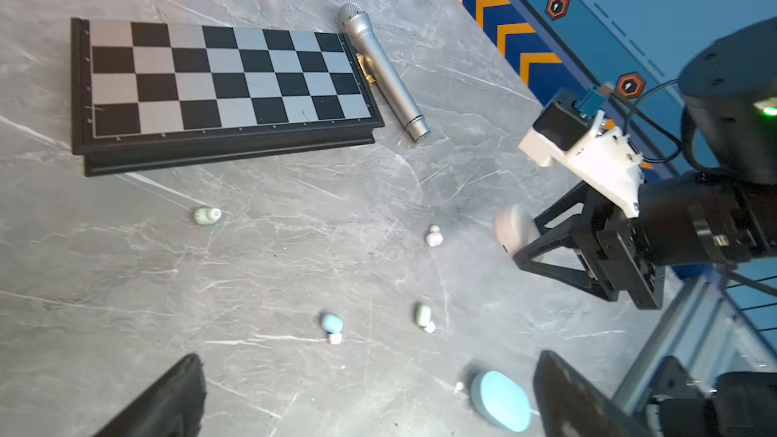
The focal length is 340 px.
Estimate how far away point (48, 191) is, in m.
0.30
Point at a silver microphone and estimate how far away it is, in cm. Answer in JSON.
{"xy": [353, 19], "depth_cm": 51.4}
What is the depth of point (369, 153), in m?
0.46
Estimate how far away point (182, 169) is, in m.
0.36
